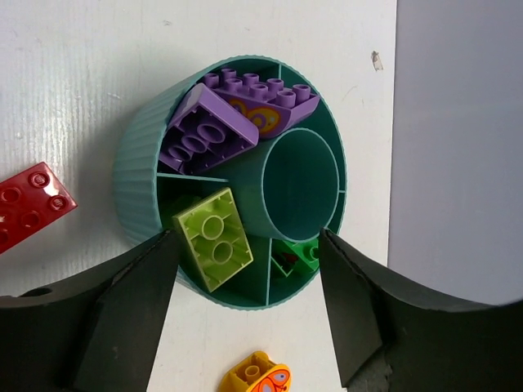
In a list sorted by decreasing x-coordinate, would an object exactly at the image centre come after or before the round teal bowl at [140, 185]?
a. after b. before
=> b.
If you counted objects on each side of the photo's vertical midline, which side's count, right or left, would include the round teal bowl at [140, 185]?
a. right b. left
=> b.
